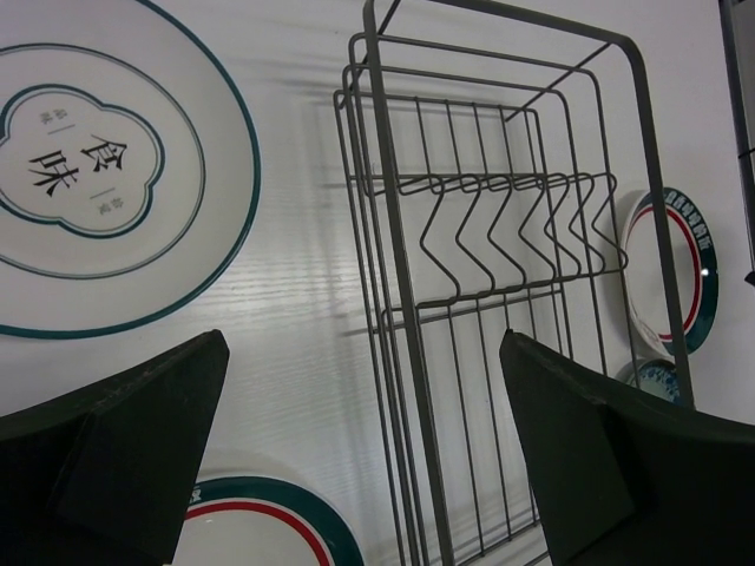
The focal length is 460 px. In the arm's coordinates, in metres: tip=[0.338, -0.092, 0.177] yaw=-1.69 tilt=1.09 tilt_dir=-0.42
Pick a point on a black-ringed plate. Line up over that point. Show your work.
Black-ringed plate: at (94, 177)
Spot straight below the gripper: (241, 345)
Error right in the picture ~ -0.087 m
Error up in the picture ~ 0.094 m
Picture right, in the arm's axes = (cos(yaw), sin(yaw)) = (cos(-1.69), sin(-1.69)) = (-0.119, -0.993)
Picture up, in the arm's axes = (-sin(yaw), cos(yaw)) = (0.993, -0.119)
Move = error right * picture right + error up * picture up = -0.087 * (-0.119, -0.993) + 0.094 * (0.993, -0.119) = (0.104, 0.075) m
Target = tip + move = (0.338, -0.092) + (0.104, 0.075) = (0.442, -0.017) m
Distance to move = sqrt(0.104**2 + 0.075**2) = 0.128 m
Lined up already (within 0.02 m)? 0.128 >= 0.02, so no
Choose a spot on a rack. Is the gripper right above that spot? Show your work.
Rack: at (391, 177)
Spot straight below the gripper: (241, 345)
Error right in the picture ~ 0.047 m
Error up in the picture ~ 0.083 m
Picture right, in the arm's axes = (cos(yaw), sin(yaw)) = (cos(-1.69), sin(-1.69)) = (-0.119, -0.993)
Picture up, in the arm's axes = (-sin(yaw), cos(yaw)) = (0.993, -0.119)
Move = error right * picture right + error up * picture up = 0.047 * (-0.119, -0.993) + 0.083 * (0.993, -0.119) = (0.077, -0.057) m
Target = tip + move = (0.338, -0.092) + (0.077, -0.057) = (0.415, -0.149) m
Distance to move = sqrt(0.077**2 + (-0.057)**2) = 0.096 m
Lined up (within 0.02 m)? 0.096 >= 0.02, so no
